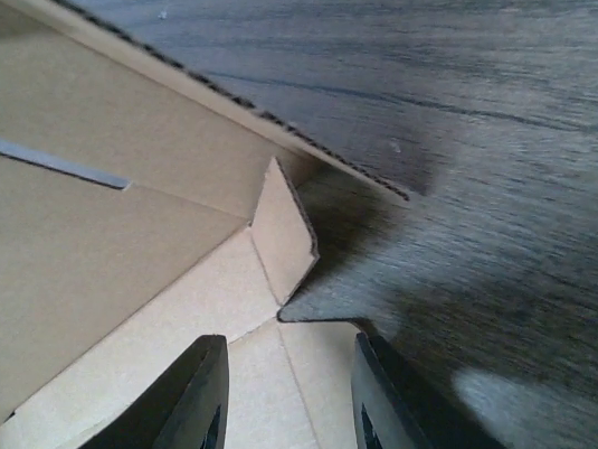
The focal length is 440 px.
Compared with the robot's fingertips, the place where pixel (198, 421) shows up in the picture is lower.
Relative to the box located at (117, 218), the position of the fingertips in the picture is lower.
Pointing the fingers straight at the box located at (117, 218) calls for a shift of 5 cm left and 2 cm up.
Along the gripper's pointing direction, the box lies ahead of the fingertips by 3 cm.
